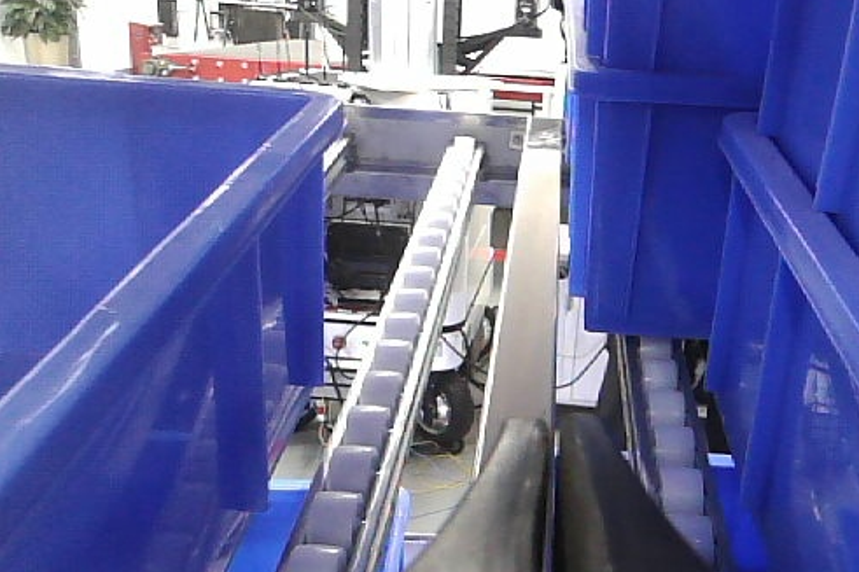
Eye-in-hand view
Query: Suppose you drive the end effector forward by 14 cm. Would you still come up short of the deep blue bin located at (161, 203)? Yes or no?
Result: Yes
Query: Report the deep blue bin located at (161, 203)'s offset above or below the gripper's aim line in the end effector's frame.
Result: 6.7 cm down
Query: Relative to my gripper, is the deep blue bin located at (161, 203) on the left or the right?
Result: left
